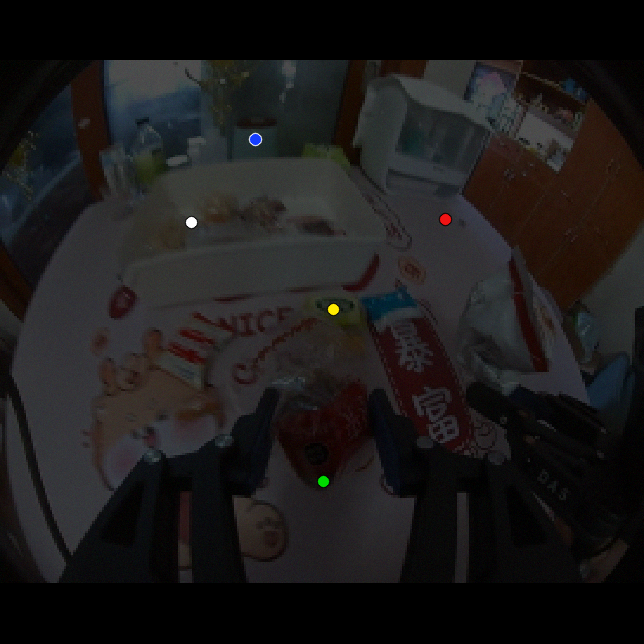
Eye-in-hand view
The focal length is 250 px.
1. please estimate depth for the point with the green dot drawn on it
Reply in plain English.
The distance between the camera and the point with the green dot drawn on it comes out to 92 millimeters.
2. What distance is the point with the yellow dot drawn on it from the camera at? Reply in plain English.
The distance between the lens and the point with the yellow dot drawn on it is 277 millimeters.
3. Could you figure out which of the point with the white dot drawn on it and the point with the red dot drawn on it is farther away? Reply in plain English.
Of the point with the white dot drawn on it and the point with the red dot drawn on it, the camera is farther from the point with the red dot drawn on it.
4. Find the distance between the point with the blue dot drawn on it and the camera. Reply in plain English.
Measured from the camera, the point with the blue dot drawn on it is 375 millimeters away.
